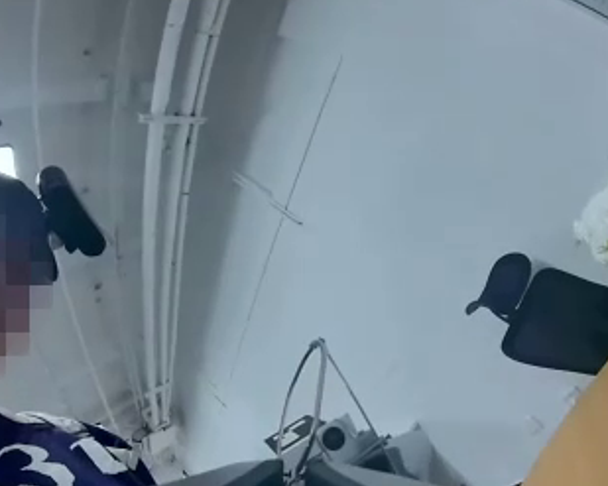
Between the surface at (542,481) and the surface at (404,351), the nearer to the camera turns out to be the surface at (542,481).
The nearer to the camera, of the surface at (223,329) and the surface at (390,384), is the surface at (390,384).
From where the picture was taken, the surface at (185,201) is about 1.90 m away.
